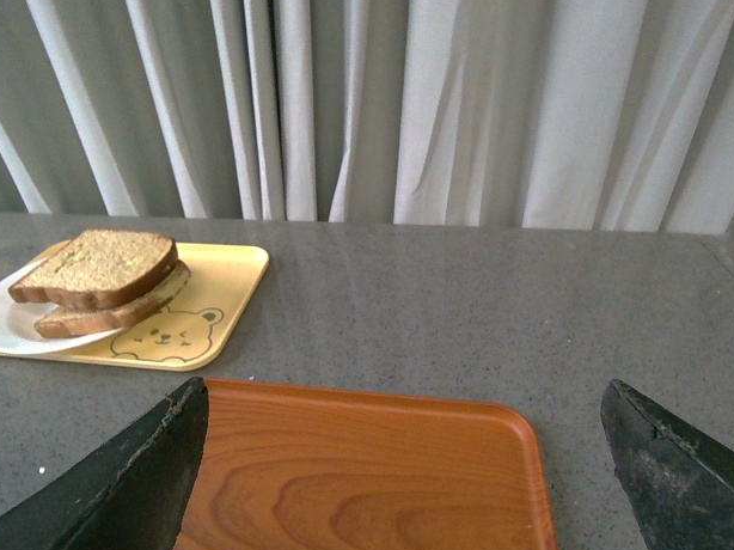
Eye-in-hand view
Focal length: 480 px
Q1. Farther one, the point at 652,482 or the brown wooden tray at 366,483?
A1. brown wooden tray at 366,483

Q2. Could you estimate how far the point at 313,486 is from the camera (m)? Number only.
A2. 0.346

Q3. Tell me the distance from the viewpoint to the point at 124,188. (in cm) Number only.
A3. 71.8

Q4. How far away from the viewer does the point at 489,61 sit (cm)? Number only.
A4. 56.1

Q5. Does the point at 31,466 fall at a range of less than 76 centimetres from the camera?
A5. Yes.

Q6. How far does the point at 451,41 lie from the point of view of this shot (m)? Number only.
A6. 0.531

